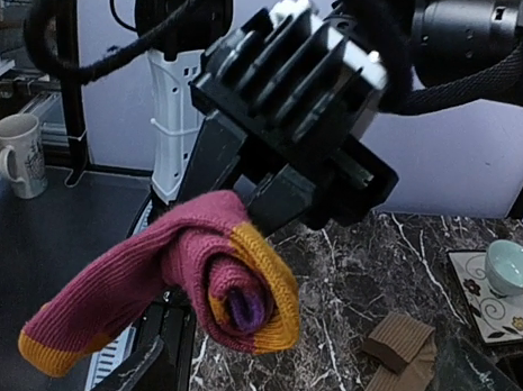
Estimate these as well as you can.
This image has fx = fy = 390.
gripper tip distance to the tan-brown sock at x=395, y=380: 449 mm
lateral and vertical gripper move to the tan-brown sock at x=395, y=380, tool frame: 118 mm to the right; 370 mm down
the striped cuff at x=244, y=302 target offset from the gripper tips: 19 mm to the left; 3 mm up; 19 mm forward
